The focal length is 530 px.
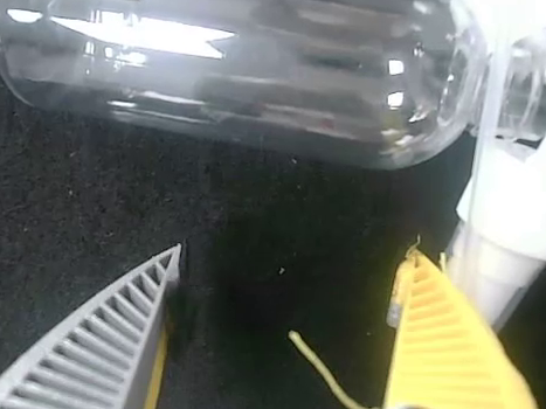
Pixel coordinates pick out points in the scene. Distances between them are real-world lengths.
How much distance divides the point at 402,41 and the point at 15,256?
11.4 cm

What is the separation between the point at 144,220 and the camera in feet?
0.460

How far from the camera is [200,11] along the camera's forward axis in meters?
0.106

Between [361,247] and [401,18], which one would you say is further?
[361,247]

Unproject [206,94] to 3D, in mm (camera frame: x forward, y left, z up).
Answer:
(109, 14, 23)

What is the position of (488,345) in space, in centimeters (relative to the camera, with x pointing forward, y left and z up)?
(9.5, -3.7, -2.4)

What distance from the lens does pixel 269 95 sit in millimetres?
108

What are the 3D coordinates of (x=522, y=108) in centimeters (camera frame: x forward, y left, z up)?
(10.7, -4.9, 1.9)

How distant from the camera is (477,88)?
0.108m

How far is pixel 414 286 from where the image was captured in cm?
11.4

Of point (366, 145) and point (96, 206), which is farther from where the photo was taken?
point (96, 206)

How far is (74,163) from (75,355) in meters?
0.067

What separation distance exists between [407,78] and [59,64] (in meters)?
0.072

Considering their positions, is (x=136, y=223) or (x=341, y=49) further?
(x=136, y=223)

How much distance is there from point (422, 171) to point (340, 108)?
36 mm

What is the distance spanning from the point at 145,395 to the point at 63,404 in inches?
0.74

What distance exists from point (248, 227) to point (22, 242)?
0.063 metres

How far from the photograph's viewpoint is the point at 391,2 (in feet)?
0.344

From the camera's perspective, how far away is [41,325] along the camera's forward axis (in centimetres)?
14.2

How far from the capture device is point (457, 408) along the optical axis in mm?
84

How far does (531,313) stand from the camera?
0.130m
